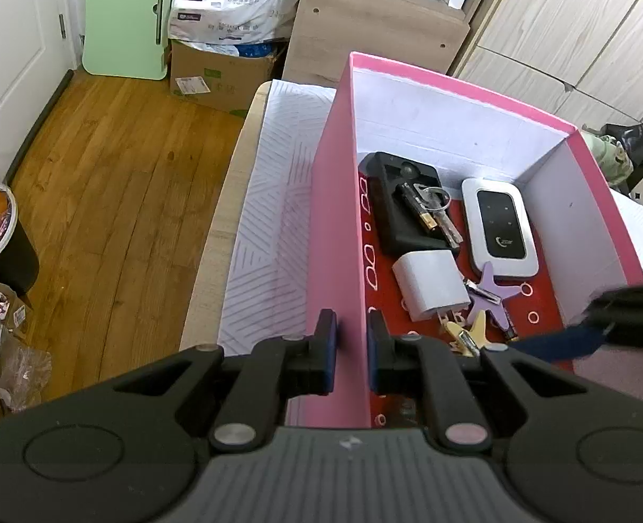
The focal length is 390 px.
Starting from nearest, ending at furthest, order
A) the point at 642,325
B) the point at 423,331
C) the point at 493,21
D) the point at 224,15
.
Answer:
the point at 642,325 → the point at 423,331 → the point at 493,21 → the point at 224,15

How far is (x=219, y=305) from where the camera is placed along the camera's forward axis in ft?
0.825

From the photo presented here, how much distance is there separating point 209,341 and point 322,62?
38.56 inches

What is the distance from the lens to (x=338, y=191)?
19.4 cm

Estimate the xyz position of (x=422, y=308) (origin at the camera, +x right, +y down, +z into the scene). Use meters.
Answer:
(0.063, 0.030, 0.243)

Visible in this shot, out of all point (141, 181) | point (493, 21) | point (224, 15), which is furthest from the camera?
point (141, 181)

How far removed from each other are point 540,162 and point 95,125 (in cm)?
134.6

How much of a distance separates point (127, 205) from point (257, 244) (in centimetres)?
94.8

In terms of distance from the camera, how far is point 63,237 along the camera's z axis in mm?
954

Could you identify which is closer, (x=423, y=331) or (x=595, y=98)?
(x=423, y=331)

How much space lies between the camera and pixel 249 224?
28.0cm

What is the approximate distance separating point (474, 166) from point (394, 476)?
317mm

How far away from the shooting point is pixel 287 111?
0.346 meters

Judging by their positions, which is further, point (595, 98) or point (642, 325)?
point (595, 98)

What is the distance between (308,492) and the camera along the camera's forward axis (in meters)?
0.051

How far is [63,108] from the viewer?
45.35 inches

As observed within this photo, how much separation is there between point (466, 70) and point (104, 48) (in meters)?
1.272

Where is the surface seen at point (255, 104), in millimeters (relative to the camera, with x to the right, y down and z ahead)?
(-64, -145, 347)

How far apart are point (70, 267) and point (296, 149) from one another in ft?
2.968

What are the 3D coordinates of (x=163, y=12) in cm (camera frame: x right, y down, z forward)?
(-55.6, -82.4, 107.5)

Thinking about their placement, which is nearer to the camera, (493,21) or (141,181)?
(493,21)

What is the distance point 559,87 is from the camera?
0.959 meters

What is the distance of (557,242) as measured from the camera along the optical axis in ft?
0.962
